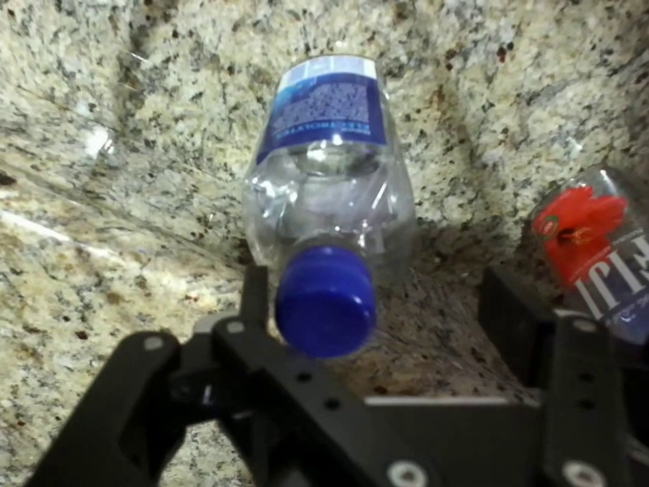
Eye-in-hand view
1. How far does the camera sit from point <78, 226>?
21.1 cm
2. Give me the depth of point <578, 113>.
28.9 cm
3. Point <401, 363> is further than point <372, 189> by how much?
6.9 cm
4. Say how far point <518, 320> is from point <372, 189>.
6.9 cm
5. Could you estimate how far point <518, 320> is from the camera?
14.2 cm
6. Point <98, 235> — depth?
21.4 cm
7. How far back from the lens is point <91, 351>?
24.5 cm
